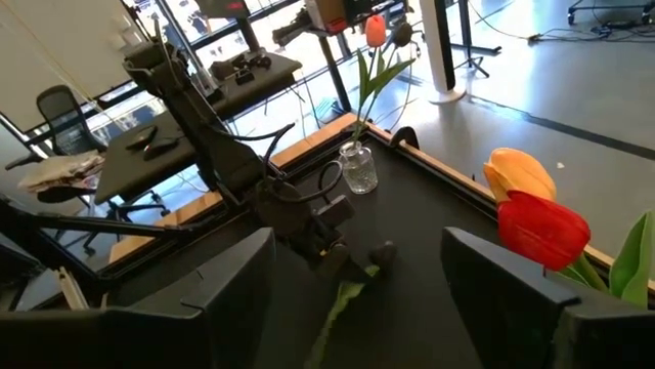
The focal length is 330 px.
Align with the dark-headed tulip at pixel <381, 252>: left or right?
right
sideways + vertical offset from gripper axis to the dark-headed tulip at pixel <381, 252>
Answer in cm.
right: 6.3 and down: 22.8
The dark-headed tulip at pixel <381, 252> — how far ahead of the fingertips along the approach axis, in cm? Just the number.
35.5
